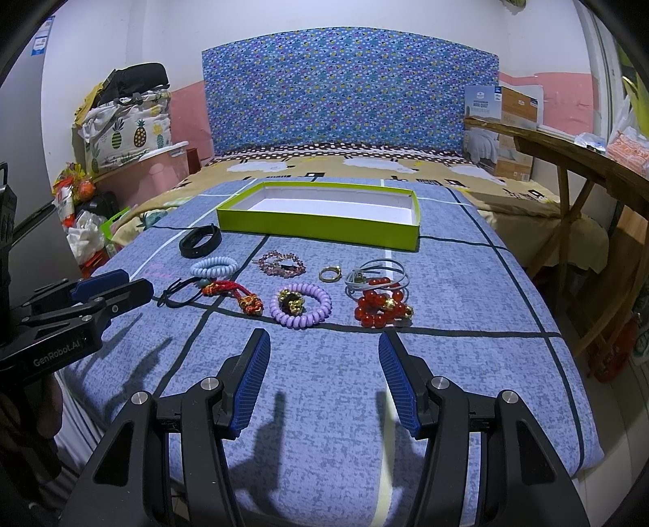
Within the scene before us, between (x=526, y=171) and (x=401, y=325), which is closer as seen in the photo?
(x=401, y=325)

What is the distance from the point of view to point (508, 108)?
30.96 inches

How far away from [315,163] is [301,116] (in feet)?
1.866

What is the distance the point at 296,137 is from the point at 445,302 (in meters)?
1.510

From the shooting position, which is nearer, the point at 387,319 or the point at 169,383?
the point at 169,383

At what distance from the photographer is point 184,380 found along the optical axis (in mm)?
146

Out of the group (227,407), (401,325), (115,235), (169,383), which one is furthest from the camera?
(115,235)

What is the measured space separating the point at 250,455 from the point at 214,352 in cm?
8.5

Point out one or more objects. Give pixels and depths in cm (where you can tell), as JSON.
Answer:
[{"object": "red bead bracelet", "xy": [379, 308]}, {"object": "purple coil tie", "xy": [301, 305]}, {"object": "empty green box", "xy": [320, 227], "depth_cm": 29.9}]

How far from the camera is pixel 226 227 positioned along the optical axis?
34.1 centimetres

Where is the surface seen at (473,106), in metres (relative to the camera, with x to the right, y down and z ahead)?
(0.884, -0.974, 1.022)

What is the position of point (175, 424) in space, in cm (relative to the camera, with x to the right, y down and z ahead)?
(-4.9, 5.0, 6.1)

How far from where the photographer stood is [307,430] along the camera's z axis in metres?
0.123

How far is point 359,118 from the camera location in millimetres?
1304

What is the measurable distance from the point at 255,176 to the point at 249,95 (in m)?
0.864

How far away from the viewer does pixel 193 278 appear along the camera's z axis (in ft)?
0.817

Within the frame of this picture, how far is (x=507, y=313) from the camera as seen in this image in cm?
18.9

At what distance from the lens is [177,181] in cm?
108.0
